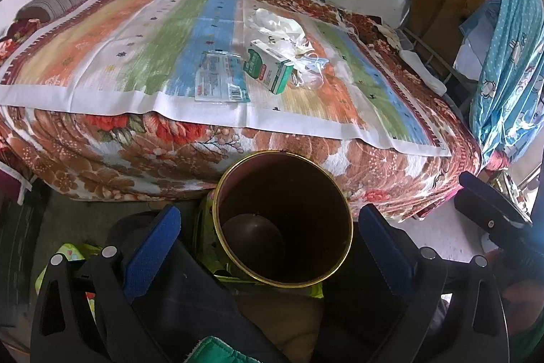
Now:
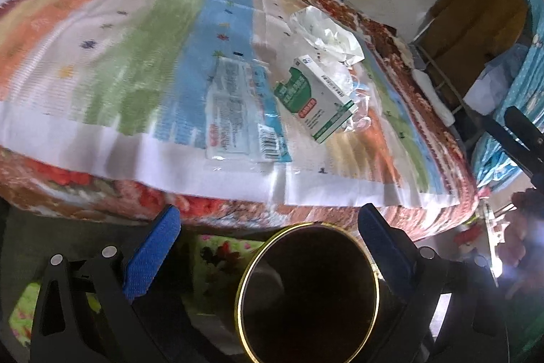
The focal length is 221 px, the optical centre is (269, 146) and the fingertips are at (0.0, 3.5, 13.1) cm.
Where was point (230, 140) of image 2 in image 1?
[209, 92]
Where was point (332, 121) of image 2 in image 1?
[279, 76]
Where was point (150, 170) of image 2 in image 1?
[163, 108]
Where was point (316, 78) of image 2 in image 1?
[262, 50]
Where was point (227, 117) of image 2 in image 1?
[208, 81]
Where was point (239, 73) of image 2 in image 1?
[219, 61]
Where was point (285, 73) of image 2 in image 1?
[247, 54]
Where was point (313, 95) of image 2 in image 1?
[263, 62]
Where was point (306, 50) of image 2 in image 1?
[258, 37]
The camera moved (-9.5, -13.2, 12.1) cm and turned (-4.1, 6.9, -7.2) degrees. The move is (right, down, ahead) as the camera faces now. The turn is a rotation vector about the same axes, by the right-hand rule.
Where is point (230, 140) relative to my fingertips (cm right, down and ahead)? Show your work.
In image 1: (209, 92)
Lens distortion: small
Without the rotation = (209, 92) rotated by (4.1, -6.9, 7.2) degrees = (187, 63)
Parallax in y = 63 − 140 = -77 px
Pixels from centre = 63 − 146 = -83 px
Depth = (focal length × move down − pixels from centre × move ahead) / parallax = (221 × (-13.2) − (-83) × 12.1) / (-77) = (-2917.2 − (-1004.3)) / (-77) = -1912.9 / (-77) = 24.8 cm
Right of the camera = (x − centre x) × depth / focal length = (230 − 269) × 24.8 / 221 = -4.4 cm
Down from the camera = (y − centre y) × depth / focal length = (140 − 146) × 24.8 / 221 = -0.7 cm
From the fingertips = (right, down, depth) − fingertips = (-4.4, -0.7, 24.8) − (0.0, 3.5, 13.1) = (-4.4, -4.2, 11.7) cm
Is that point where the fingertips would close? no
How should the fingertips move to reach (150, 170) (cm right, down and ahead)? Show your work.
In image 1: (163, 108)
Lens distortion: too large to triangulate
Depth ≈ 18.4 cm
Right of the camera ≈ -11.1 cm
Down from the camera ≈ 2.3 cm
From the fingertips = (right, down, depth) − fingertips = (-11.1, 2.3, 18.4) − (0.0, 3.5, 13.1) = (-11.1, -1.2, 5.3) cm
Is that point where the fingertips would close? no
